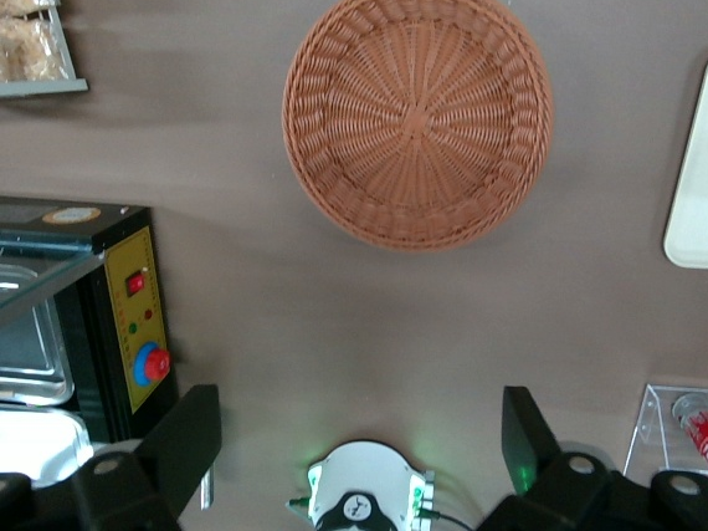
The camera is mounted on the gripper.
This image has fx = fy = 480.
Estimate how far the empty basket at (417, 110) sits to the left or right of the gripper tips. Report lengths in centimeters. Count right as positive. +3.5
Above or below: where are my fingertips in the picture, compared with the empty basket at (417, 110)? below
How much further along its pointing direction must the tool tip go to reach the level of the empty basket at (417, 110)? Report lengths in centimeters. 42.5
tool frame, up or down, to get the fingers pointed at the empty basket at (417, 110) up
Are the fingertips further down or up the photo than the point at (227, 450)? up
